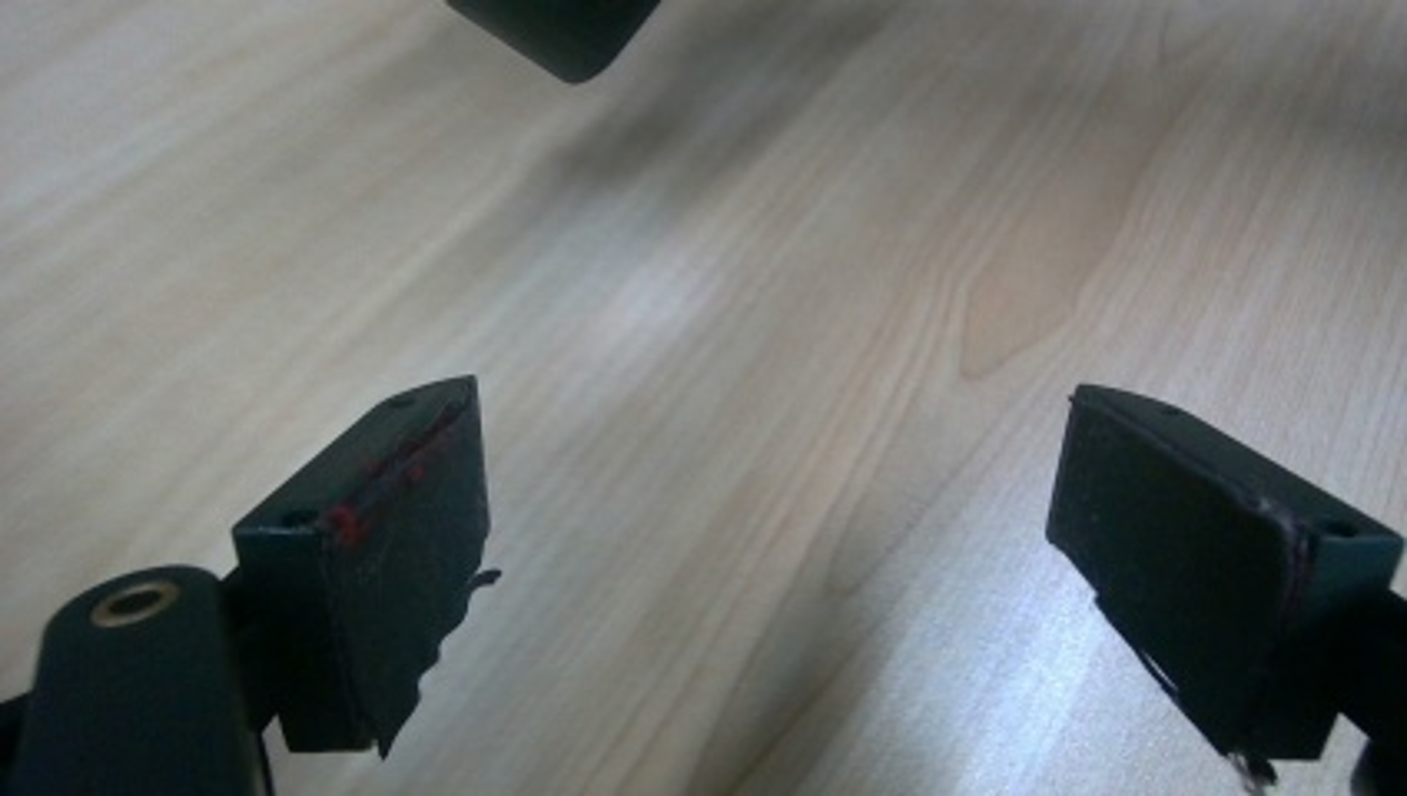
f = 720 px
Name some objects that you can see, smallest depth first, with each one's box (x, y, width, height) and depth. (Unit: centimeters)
black plastic object: [7, 567, 255, 229], 6.1 cm
black plastic object: [232, 378, 256, 375], 7.8 cm
black plastic object: [1049, 385, 355, 375], 8.1 cm

